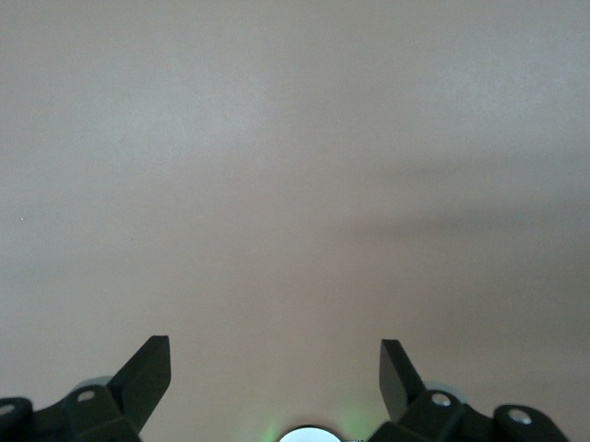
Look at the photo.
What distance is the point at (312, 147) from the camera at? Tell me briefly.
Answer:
57.9cm.
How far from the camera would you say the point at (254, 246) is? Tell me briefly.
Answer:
62.0cm from the camera.
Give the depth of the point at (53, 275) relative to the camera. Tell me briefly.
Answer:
I'd estimate 64.6cm.
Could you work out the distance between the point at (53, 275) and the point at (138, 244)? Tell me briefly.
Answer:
It's about 17.7cm.
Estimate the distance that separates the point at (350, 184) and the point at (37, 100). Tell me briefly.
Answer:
I'd say 53.0cm.
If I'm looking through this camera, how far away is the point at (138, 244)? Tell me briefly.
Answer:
The point at (138, 244) sits about 62.7cm away.
